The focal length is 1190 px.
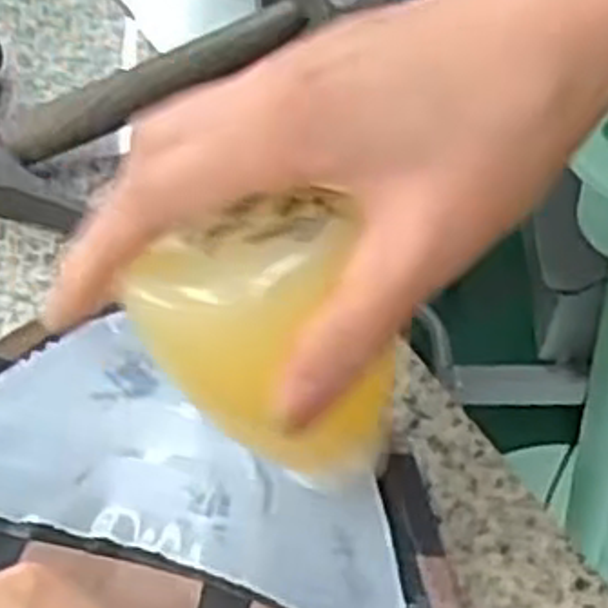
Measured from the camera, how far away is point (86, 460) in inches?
13.61

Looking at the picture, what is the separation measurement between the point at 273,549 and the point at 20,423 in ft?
0.28

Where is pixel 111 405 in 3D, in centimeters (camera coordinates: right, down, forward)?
(-5.8, 3.1, 35.6)

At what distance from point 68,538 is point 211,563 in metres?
0.04

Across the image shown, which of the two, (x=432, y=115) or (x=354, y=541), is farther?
(x=354, y=541)

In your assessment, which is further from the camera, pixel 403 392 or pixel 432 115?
pixel 403 392

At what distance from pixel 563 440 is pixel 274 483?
1012 millimetres

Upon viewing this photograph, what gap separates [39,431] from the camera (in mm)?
347

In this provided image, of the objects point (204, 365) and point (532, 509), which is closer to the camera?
point (204, 365)

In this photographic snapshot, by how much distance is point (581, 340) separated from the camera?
126.9 centimetres

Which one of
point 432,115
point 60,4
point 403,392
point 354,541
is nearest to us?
point 432,115

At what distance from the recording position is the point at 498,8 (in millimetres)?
270

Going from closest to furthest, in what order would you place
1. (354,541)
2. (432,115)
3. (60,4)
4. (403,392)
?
(432,115), (354,541), (403,392), (60,4)

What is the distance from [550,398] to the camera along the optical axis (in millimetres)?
1278

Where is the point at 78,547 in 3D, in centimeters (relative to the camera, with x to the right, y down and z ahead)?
(-6.3, 6.8, 33.0)

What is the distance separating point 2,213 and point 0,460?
0.404ft

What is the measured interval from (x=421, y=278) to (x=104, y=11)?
0.32m

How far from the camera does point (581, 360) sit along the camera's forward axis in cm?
127.7

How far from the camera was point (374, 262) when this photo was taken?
10.42 inches

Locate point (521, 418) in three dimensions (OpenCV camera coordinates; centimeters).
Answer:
(23.8, 12.5, 129.0)

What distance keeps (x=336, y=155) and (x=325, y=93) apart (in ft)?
0.04

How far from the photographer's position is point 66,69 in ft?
1.66

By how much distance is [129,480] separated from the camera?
0.34 m
